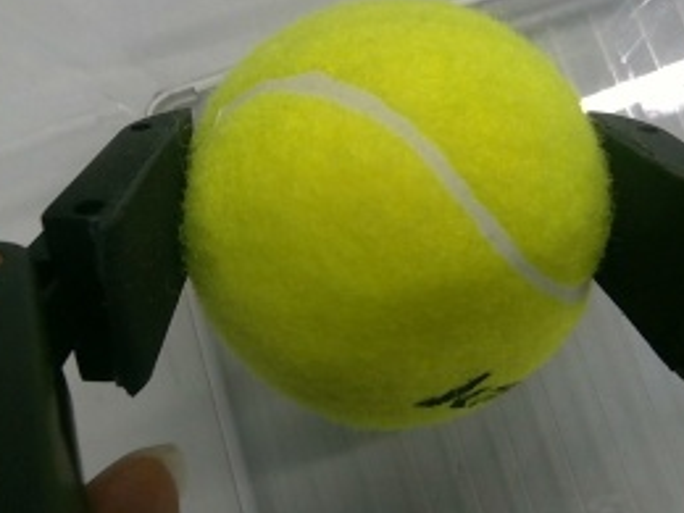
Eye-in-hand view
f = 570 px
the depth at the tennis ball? 7.6 centimetres
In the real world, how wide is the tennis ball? 6.7 centimetres
